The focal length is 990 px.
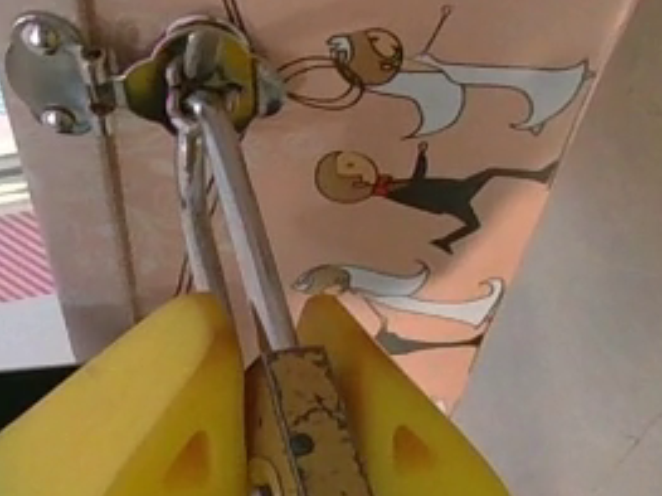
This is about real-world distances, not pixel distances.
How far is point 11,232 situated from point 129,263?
77.7cm

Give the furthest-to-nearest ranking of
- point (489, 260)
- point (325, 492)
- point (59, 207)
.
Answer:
1. point (489, 260)
2. point (59, 207)
3. point (325, 492)

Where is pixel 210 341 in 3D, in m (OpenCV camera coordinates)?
(-0.012, 0.009, 0.100)

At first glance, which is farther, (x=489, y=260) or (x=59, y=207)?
(x=489, y=260)

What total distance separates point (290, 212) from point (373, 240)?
0.02 metres

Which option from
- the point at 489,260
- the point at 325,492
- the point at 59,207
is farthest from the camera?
the point at 489,260

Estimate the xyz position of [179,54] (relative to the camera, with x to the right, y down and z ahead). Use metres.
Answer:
(-0.020, -0.026, 0.134)

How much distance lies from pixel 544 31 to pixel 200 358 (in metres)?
0.07

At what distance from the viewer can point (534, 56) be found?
0.15 metres

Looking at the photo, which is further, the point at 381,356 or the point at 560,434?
the point at 560,434

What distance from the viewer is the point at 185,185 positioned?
0.14 meters

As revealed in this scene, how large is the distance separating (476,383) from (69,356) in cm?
57.5

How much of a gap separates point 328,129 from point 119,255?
0.05m

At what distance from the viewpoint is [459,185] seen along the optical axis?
6.66 inches

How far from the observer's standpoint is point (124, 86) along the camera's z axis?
138 millimetres

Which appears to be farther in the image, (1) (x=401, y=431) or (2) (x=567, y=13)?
(2) (x=567, y=13)

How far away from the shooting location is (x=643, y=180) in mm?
234

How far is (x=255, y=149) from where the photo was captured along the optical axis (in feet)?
0.52

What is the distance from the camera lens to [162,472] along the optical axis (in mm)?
97

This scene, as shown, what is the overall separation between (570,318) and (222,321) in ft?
0.65

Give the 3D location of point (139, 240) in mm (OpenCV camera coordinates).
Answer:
(-33, -1, 173)

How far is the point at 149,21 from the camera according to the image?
134 millimetres

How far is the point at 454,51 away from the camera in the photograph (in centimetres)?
14.4
